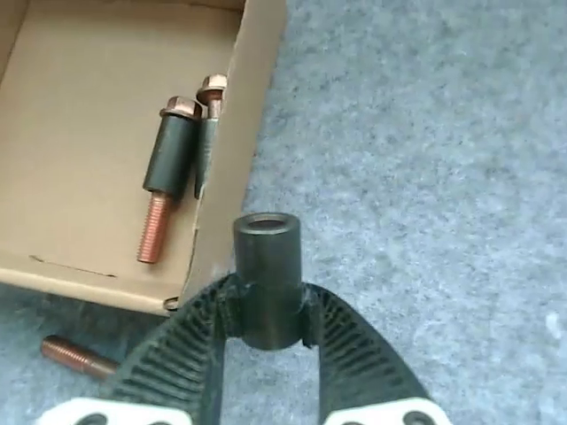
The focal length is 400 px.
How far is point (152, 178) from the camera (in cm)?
17.3
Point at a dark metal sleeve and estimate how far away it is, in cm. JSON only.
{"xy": [267, 238], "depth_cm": 9.7}
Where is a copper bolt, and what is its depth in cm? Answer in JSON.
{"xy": [83, 360], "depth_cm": 17.3}
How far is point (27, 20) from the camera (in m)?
0.22
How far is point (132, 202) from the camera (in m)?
0.19
